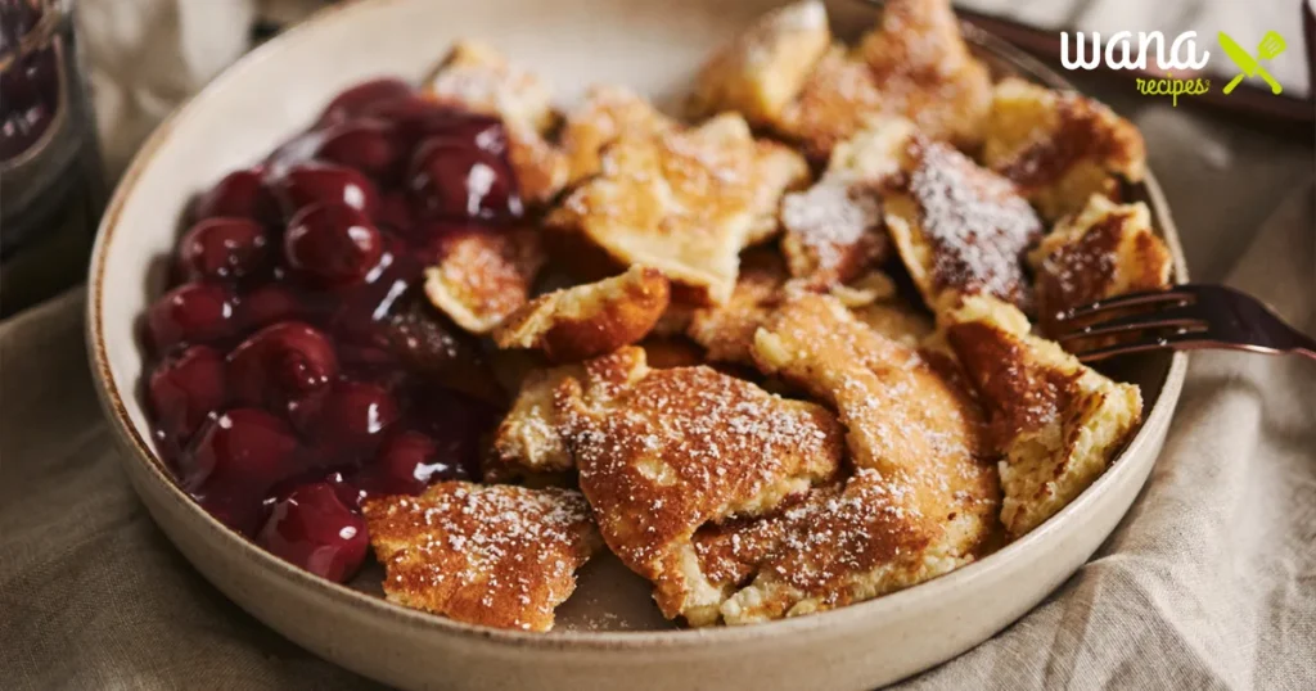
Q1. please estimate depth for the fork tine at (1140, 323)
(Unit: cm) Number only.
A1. 41.3

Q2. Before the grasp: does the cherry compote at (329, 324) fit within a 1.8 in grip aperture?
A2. nope

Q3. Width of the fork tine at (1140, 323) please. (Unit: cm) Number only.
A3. 0.4

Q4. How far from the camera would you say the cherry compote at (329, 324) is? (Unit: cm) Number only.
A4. 42.8

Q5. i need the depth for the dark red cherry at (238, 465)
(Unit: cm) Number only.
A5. 39.5

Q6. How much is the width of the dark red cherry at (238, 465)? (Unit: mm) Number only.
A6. 19

